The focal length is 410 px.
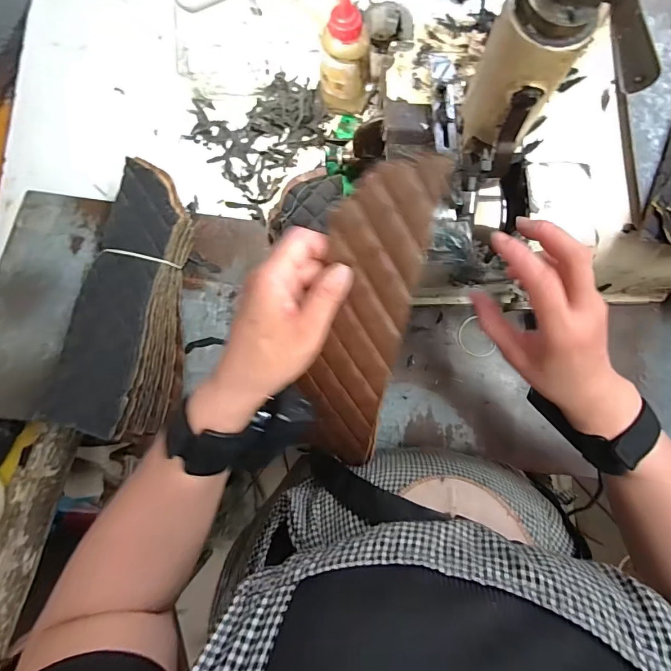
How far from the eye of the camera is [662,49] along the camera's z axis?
0.345m

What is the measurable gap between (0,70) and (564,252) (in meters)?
0.695

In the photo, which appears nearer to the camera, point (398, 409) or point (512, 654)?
point (512, 654)

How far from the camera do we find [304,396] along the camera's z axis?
13.37 inches

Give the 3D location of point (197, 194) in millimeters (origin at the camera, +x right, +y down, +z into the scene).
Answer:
(-163, -172, 498)

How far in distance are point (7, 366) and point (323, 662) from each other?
1.529ft

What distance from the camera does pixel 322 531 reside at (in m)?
0.331

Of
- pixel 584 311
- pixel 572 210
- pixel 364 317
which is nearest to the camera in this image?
pixel 584 311

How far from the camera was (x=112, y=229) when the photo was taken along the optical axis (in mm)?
438

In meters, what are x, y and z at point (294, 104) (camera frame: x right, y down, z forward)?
(-0.048, -0.278, 0.477)

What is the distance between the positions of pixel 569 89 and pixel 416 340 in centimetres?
29.4

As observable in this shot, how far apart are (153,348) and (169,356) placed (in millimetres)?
28

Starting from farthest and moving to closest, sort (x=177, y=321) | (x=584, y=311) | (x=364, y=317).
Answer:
(x=177, y=321) → (x=364, y=317) → (x=584, y=311)

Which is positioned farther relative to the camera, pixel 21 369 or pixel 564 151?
pixel 21 369

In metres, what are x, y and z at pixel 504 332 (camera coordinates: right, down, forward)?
(0.125, -0.004, 0.293)

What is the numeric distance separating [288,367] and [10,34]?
60.0 centimetres

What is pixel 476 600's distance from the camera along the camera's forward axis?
20.3 cm

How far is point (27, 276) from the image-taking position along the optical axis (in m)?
0.490

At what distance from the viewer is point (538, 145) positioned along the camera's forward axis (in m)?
0.348

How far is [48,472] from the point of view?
0.546 meters

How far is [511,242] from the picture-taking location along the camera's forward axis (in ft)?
0.843

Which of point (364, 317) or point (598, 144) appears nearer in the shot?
point (364, 317)

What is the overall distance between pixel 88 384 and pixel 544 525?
16.53 inches
